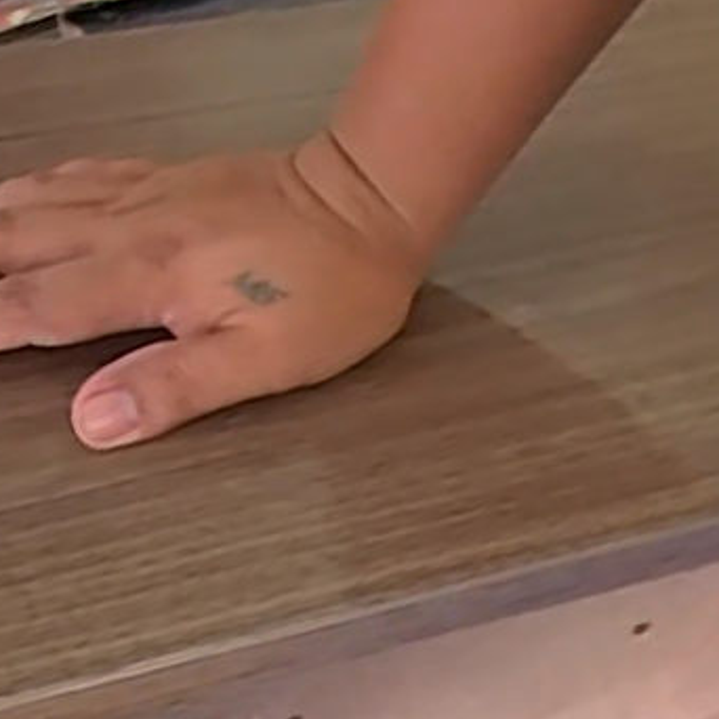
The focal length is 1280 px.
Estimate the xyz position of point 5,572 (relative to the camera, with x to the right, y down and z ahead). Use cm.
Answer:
(-9.3, 5.6, 33.0)

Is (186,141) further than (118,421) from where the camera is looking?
Yes

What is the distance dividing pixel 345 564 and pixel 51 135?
0.24 metres

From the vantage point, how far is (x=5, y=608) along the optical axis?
0.32 meters

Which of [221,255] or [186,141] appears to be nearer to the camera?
[221,255]

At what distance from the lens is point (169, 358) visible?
1.199ft

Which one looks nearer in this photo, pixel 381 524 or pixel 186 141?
pixel 381 524

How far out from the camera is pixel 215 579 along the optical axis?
33.4 centimetres

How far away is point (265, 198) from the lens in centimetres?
39.1

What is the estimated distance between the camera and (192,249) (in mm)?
381

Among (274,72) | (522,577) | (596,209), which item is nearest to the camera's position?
(522,577)

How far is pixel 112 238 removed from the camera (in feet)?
1.28

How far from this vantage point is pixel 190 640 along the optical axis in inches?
12.52

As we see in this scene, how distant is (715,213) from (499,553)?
0.646ft

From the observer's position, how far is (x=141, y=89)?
0.53 m

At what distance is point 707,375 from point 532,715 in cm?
13.1

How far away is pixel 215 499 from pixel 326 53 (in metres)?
0.27

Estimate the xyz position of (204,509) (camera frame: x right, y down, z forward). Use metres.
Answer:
(-0.043, 0.042, 0.352)

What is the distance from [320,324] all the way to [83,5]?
12.36 inches

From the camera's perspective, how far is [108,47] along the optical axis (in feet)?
1.85

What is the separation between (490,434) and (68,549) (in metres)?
0.13

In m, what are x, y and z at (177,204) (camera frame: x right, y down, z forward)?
(-0.057, -0.048, 0.395)

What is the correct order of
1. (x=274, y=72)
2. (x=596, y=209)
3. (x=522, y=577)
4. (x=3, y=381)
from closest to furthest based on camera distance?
(x=522, y=577), (x=3, y=381), (x=596, y=209), (x=274, y=72)
